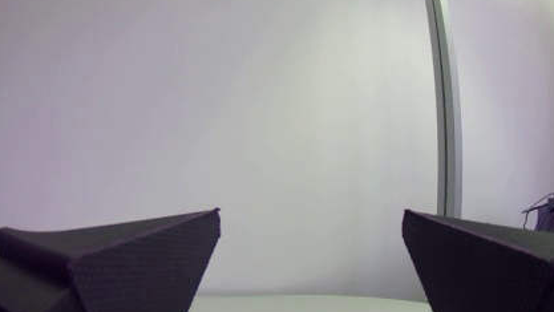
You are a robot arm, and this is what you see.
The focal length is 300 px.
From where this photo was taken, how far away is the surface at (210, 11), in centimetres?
~82.5 centimetres

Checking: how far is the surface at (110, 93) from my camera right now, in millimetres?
~769 millimetres

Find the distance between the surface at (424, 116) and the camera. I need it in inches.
~36.3 inches

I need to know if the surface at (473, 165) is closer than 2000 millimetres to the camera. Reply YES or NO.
YES

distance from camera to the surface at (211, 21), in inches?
~32.5 inches

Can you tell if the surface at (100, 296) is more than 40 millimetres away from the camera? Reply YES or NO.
YES

